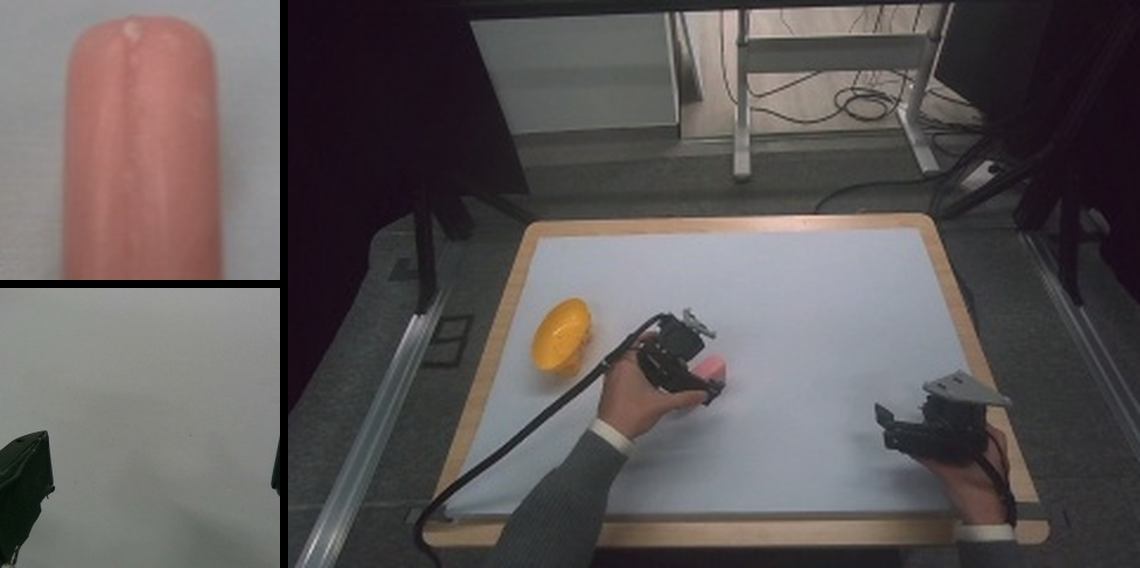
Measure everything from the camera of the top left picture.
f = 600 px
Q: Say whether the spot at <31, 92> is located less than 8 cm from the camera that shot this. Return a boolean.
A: False
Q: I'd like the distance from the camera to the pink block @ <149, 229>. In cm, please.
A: That's 10.4 cm.
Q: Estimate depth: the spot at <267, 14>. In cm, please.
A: 17.6 cm.
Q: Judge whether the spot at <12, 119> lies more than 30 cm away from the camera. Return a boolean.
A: False
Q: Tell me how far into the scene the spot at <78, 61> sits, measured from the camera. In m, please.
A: 0.118 m, roughly.
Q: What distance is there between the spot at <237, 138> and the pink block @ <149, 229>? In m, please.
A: Straight line: 0.068 m.
